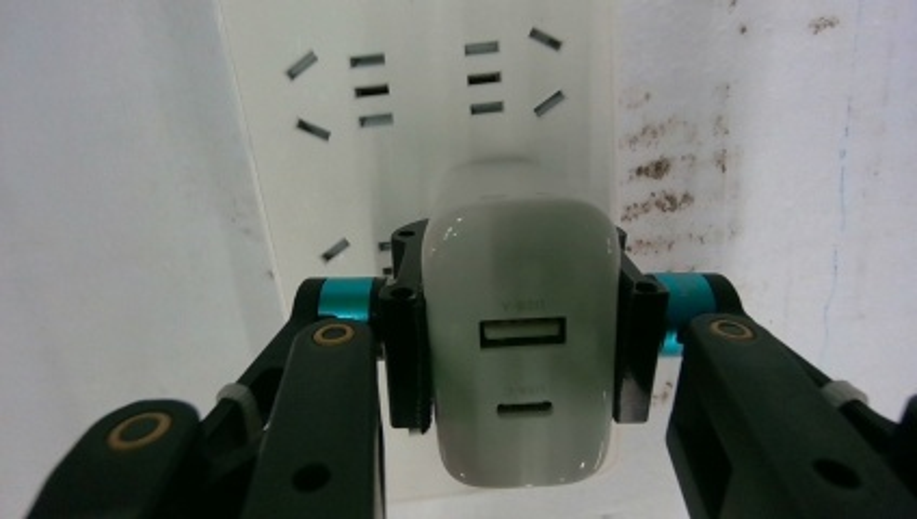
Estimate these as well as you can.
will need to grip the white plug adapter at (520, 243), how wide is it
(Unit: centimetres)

3 cm

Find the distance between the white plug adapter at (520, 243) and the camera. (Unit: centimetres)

8 cm

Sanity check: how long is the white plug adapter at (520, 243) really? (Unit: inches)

3 in

